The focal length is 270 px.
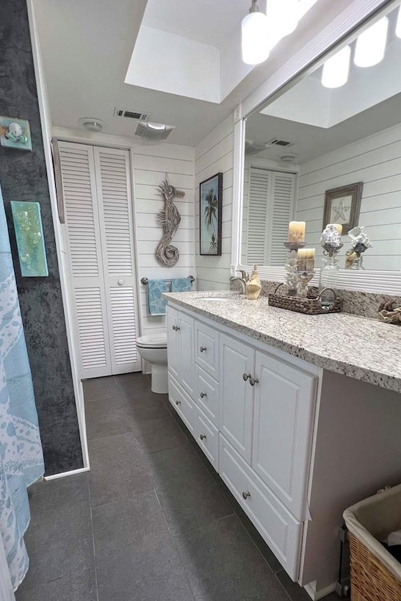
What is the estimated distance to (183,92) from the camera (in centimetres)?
175

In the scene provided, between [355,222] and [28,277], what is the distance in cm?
151

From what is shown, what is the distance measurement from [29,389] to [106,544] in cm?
74

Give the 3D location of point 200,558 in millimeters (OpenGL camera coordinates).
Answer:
(3, -1037, -1069)

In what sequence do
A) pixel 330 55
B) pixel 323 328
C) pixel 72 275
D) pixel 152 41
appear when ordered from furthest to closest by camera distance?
pixel 72 275, pixel 152 41, pixel 330 55, pixel 323 328

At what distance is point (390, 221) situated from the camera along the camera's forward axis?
105cm

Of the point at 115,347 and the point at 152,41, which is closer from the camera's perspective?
the point at 152,41

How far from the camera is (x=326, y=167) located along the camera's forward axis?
4.33ft

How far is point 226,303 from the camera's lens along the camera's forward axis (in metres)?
1.58

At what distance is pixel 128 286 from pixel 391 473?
2388mm

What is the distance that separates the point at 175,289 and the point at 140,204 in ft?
2.77

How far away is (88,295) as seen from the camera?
102 inches

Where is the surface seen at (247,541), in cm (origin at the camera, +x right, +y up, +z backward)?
(20, -103, -113)

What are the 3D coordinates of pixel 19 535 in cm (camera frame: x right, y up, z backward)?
(-59, -77, -90)

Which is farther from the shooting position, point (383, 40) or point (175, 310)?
point (175, 310)

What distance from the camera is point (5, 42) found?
1.17m

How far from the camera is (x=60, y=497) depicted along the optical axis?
1.40 meters

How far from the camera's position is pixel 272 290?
1743 millimetres

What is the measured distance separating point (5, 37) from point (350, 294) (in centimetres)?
180

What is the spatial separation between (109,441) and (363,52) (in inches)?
95.2

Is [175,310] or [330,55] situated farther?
[175,310]

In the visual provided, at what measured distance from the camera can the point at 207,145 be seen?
2389 mm

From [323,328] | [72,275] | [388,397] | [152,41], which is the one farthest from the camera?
[72,275]
